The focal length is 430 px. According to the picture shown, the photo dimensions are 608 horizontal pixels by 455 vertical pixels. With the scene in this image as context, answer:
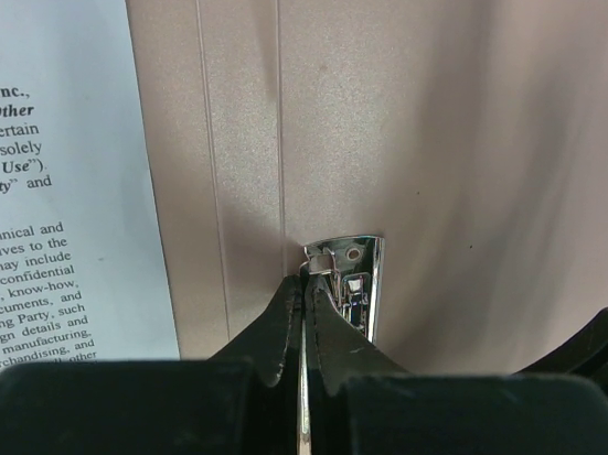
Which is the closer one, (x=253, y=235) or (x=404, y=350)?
(x=253, y=235)

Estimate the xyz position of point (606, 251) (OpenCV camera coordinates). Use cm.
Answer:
(14.9, 1.2, 21.1)

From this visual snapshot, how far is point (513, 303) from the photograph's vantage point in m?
0.198

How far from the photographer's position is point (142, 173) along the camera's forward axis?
0.110 metres

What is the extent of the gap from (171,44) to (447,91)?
0.085 metres

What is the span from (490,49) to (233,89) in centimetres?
8.6

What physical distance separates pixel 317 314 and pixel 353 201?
0.048 m

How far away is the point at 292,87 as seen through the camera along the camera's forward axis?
117 mm

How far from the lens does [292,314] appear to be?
0.107 metres

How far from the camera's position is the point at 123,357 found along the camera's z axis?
0.129 m

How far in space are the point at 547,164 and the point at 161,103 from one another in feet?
0.483

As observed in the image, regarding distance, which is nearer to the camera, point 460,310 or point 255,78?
point 255,78

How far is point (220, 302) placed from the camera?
0.136 m

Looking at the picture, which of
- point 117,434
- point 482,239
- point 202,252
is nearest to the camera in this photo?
point 117,434

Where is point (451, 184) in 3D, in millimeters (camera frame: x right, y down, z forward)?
(53, -15, 155)

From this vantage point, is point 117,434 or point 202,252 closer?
point 117,434

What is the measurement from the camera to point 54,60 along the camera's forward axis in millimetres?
95

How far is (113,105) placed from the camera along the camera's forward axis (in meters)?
0.102

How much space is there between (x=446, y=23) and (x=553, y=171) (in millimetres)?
83

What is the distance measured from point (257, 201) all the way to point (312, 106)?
31mm

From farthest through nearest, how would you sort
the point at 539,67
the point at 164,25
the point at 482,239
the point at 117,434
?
the point at 482,239
the point at 539,67
the point at 164,25
the point at 117,434

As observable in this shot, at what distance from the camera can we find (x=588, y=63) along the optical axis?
6.23 inches

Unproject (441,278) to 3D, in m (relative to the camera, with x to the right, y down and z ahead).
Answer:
(0.055, 0.020, 0.172)
